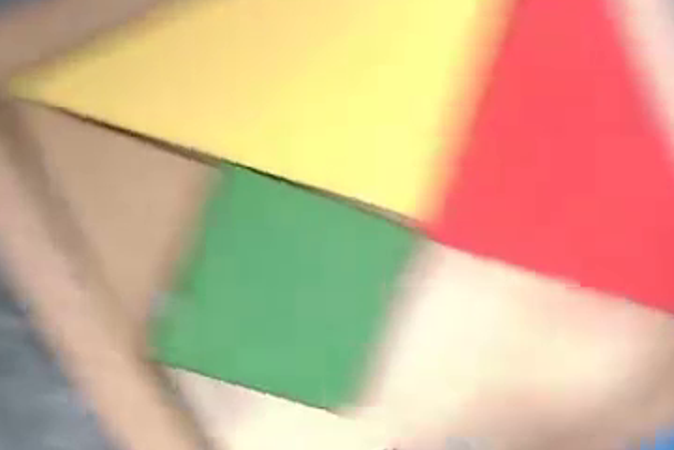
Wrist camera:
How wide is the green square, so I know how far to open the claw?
The width across the green square works out to 1.4 inches.
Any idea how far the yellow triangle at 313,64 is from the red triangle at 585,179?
The direct distance between the yellow triangle at 313,64 and the red triangle at 585,179 works out to 2.0 inches.
